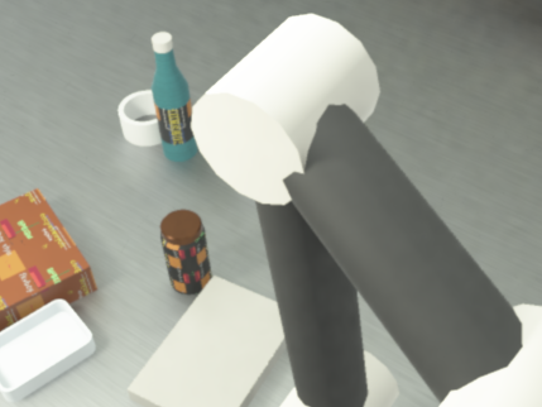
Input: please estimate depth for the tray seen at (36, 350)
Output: 45.4 inches
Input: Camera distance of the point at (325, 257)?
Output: 28.1 inches
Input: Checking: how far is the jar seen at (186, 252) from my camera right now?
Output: 44.7 inches
